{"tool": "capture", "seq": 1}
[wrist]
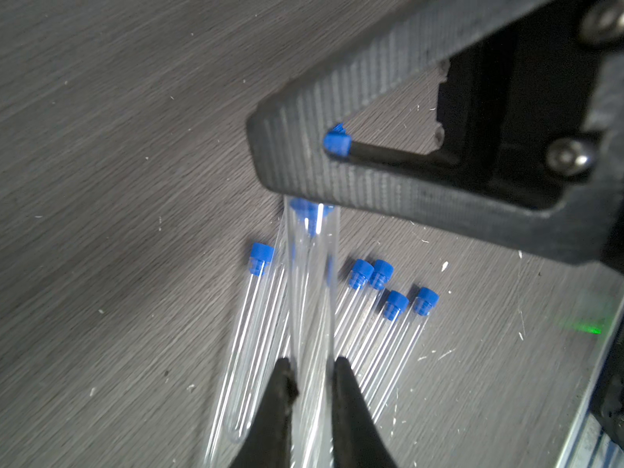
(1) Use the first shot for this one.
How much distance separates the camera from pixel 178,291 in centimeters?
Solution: 17.0
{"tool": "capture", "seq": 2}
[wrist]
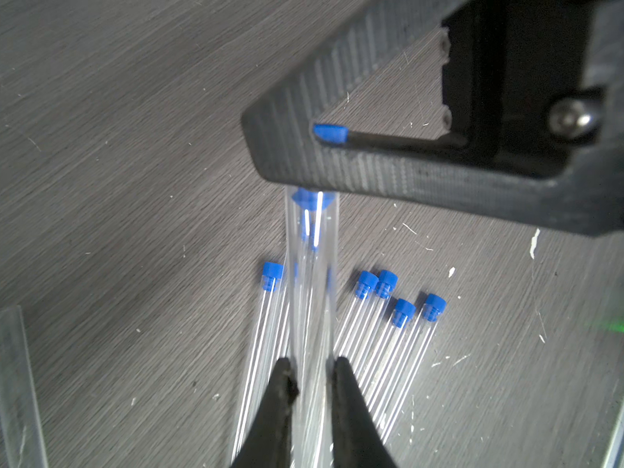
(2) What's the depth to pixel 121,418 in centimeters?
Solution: 17.0
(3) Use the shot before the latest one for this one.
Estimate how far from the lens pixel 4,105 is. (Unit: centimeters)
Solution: 14.6
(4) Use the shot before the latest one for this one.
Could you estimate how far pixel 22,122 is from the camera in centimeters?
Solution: 14.8
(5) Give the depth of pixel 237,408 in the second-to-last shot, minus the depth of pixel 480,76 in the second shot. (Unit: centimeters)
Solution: 11.2
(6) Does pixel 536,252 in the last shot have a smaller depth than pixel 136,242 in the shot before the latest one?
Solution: No
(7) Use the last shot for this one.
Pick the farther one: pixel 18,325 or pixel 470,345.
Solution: pixel 470,345
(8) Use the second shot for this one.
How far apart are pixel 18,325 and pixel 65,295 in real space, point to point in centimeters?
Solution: 2.9
